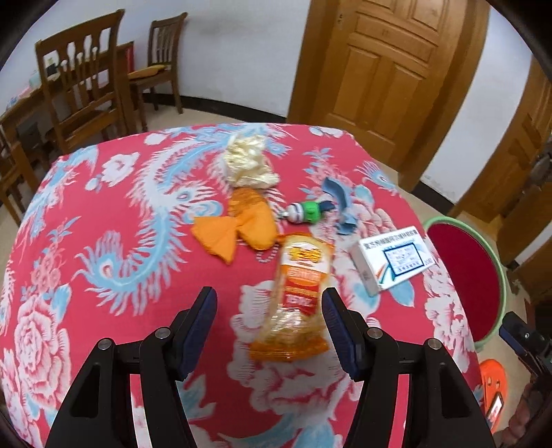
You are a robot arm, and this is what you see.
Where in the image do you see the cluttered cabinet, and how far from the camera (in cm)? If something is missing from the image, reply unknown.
unknown

In this photo, does point (263, 243) lie less than 40 cm from the point the shot was taken from?
yes

Would the blue scrap be more than 40 cm from the camera in this shot? If something is missing from the image, reply unknown.
no

Find the distance between the red flowered tablecloth at (104, 241) and the camera. I need it in cm. If something is missing from the image, reply unknown.
about 15.9 cm

Quick check: how far is point (149, 121) from point (217, 65) in cm?
about 71.7 cm

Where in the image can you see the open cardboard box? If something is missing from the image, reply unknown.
unknown

